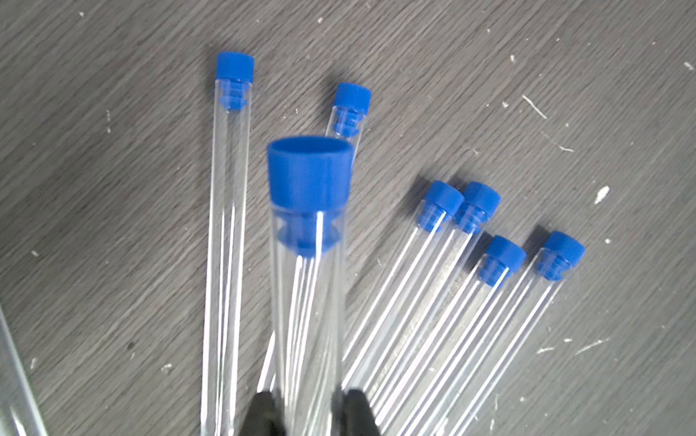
Question: Does the spot at pixel column 522, row 403 lie beyond 40 cm of the camera? (yes/no)
Answer: no

Question: Where along the depth axis is the spot at pixel column 40, row 128, counting from the camera? In cm, please. Use a full sentence.
Answer: The spot at pixel column 40, row 128 is at a depth of 14.9 cm.

Question: Say the depth of the spot at pixel column 621, row 117. In cm, please. Use a full sentence.
Answer: The z-distance from the camera to the spot at pixel column 621, row 117 is 22.7 cm.

Question: Which of the spot at pixel column 376, row 42 or the spot at pixel column 163, row 92 is the shorter distance from the camera? Use a full sentence.
Answer: Out of the spot at pixel column 376, row 42 and the spot at pixel column 163, row 92, closest to the camera is the spot at pixel column 163, row 92.

